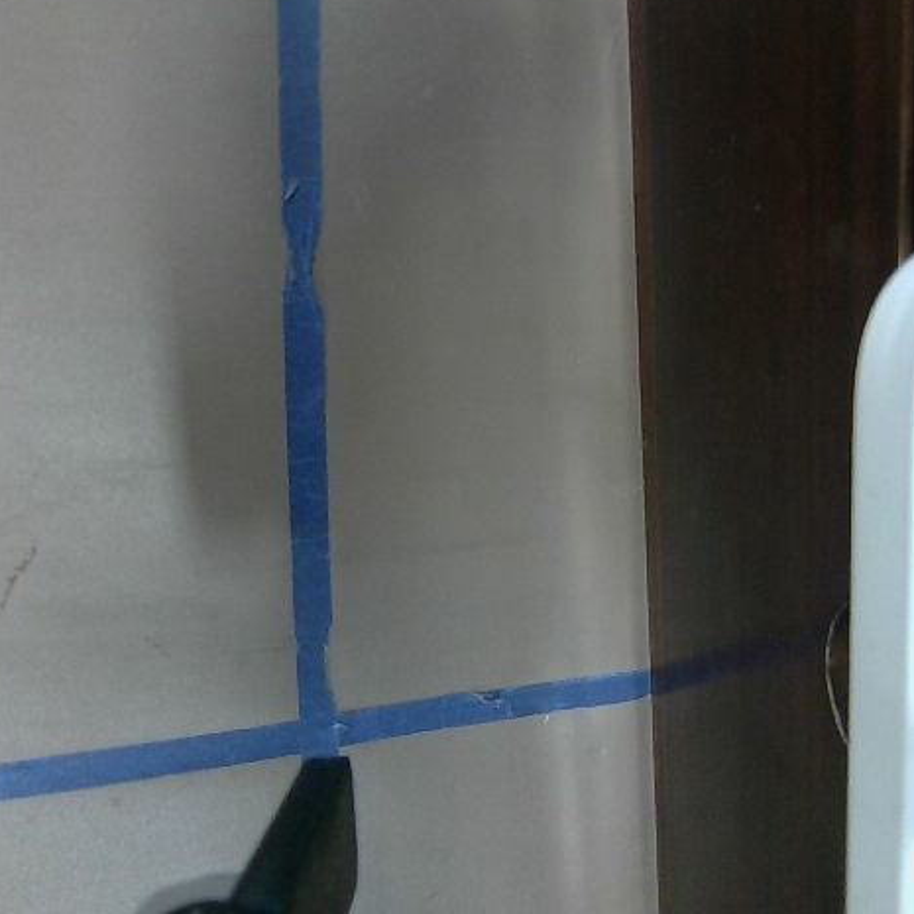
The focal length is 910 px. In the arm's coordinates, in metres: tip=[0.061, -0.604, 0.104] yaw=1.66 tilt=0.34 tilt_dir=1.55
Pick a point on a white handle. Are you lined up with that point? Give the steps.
White handle: at (911, 561)
Going straight down, the gripper lands at: (470, 593)
Gap right in the picture ≈ 0.017 m
Gap up in the picture ≈ 0.049 m
Picture right, in the arm's axes = (cos(yaw), sin(yaw)) = (cos(1.66), sin(1.66)) = (-0.089, 0.996)
Picture up, in the arm's axes = (-sin(yaw), cos(yaw)) = (-0.996, -0.089)
Move = gap right * picture right + gap up * picture up = 0.017 * (-0.089, 0.996) + 0.049 * (-0.996, -0.089) = (-0.050, 0.013) m
New position = tip + move = (0.061, -0.604) + (-0.050, 0.013) = (0.011, -0.591) m
Length of the move = sqrt((-0.050)^2 + 0.013^2) = 0.052 m
Lined up (within 0.02 m)? 0.052 >= 0.02, so no
